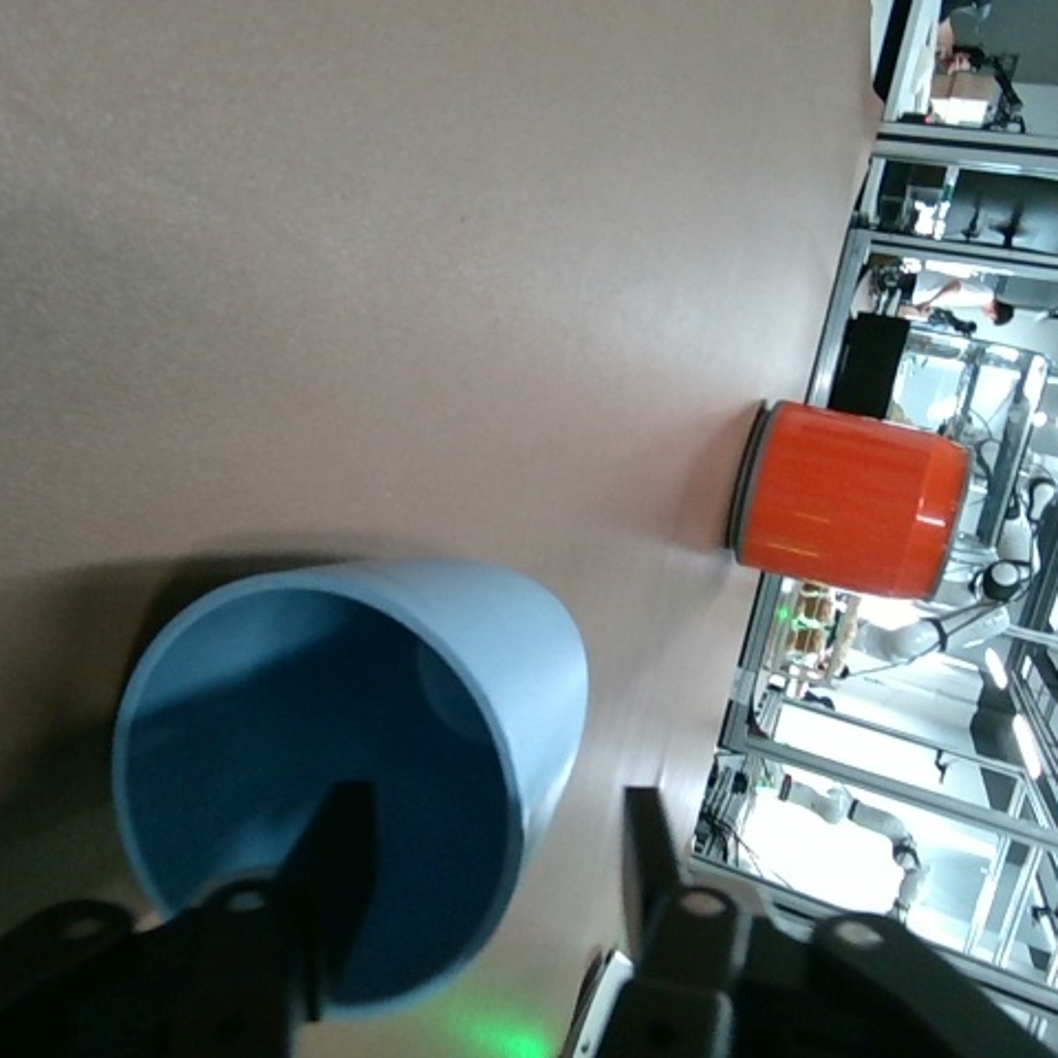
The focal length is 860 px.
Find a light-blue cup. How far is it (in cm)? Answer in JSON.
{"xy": [428, 682], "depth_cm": 21.9}
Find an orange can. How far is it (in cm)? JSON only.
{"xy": [849, 501], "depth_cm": 82.5}
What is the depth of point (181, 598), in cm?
16.1
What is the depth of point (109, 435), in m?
0.136
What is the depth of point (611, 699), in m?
0.546
